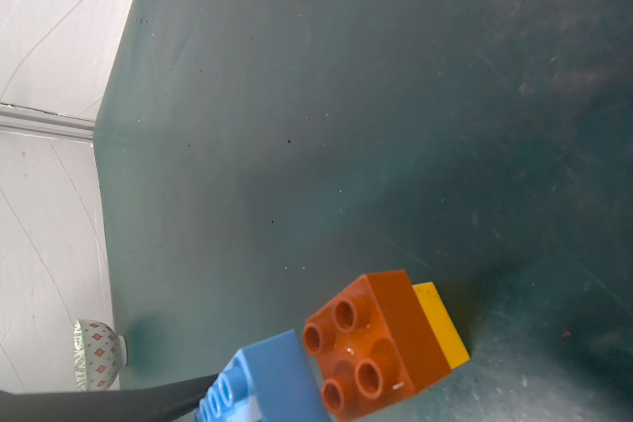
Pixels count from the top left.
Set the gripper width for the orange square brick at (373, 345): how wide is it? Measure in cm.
3.4 cm.
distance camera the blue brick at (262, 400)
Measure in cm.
9.7 cm.
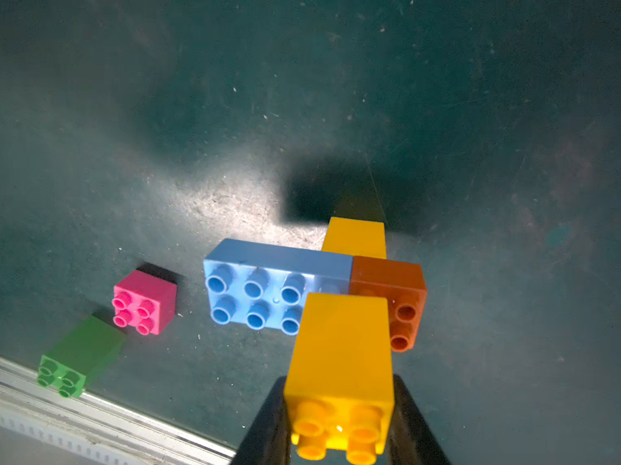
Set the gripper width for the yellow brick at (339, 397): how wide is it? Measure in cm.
2.9 cm.
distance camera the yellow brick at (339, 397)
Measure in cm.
7.2 cm.
